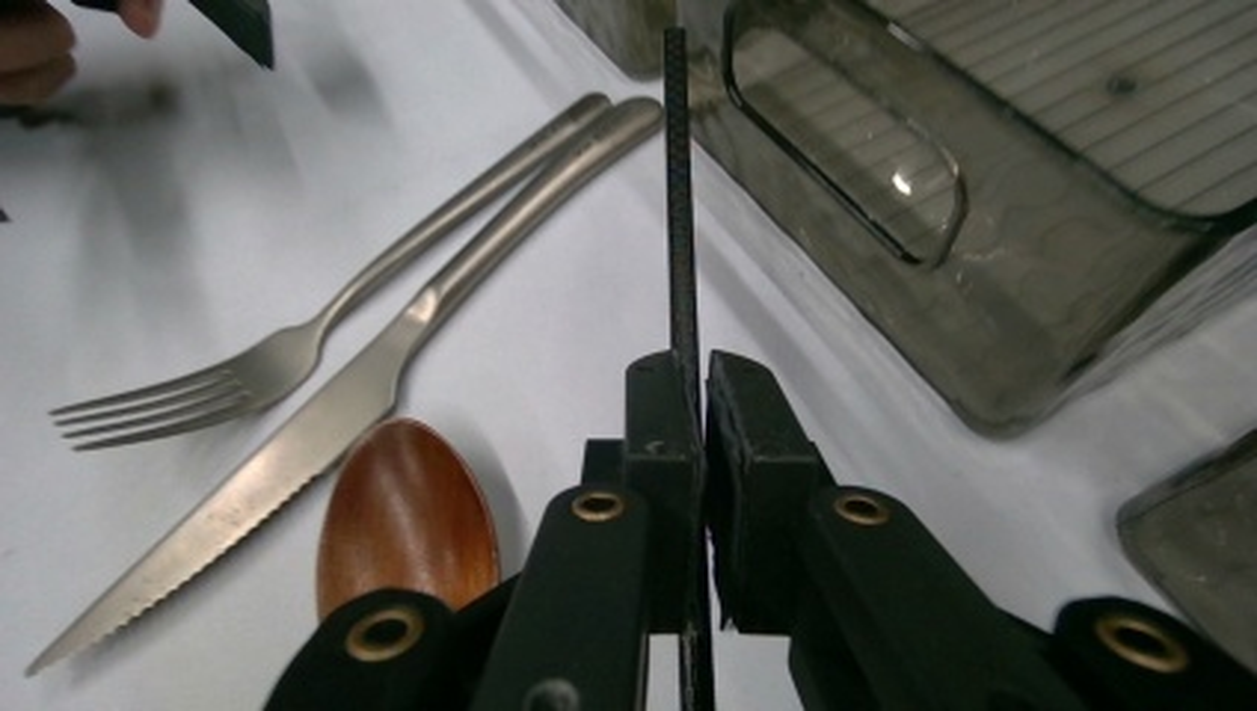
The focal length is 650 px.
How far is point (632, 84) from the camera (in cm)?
24.4
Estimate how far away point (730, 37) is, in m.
0.171
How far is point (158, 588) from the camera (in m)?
0.152
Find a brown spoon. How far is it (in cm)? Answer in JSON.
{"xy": [407, 540], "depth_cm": 14.0}
